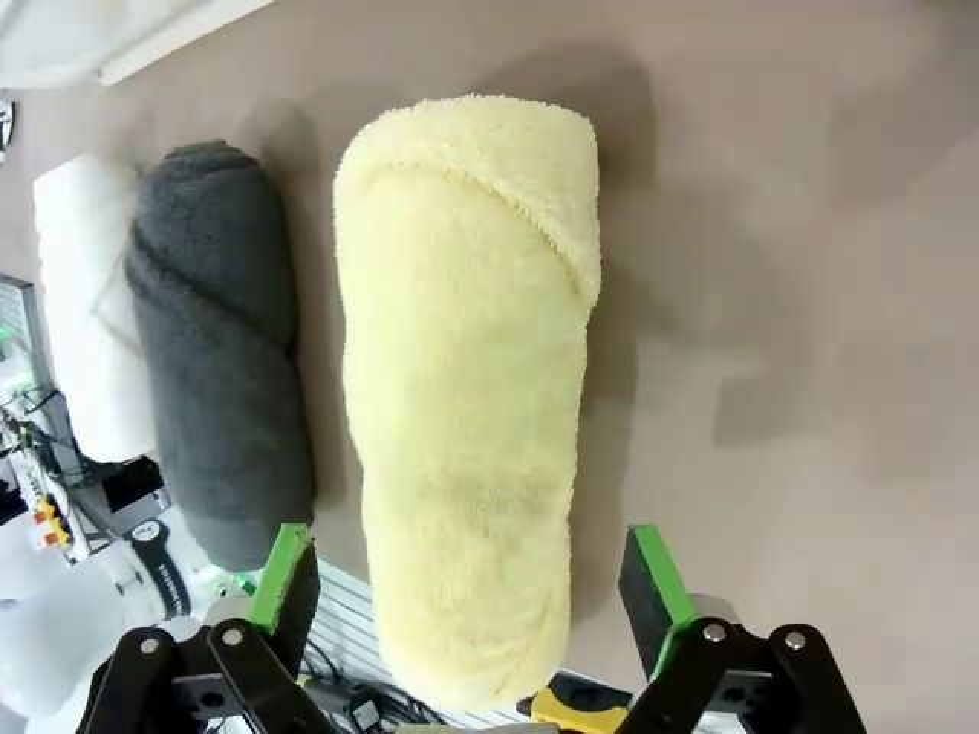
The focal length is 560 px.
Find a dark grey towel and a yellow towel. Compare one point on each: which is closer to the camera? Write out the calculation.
Dark grey towel: at (214, 337), depth ≈ 21.4 cm
Yellow towel: at (467, 398), depth ≈ 14.2 cm
Compare the depths: 14.2 < 21.4
Closer to the camera: yellow towel
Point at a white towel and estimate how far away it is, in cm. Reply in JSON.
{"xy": [84, 306], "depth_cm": 28.8}
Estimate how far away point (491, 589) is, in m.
0.165
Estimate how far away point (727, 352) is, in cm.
16.9
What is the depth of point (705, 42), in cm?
13.8
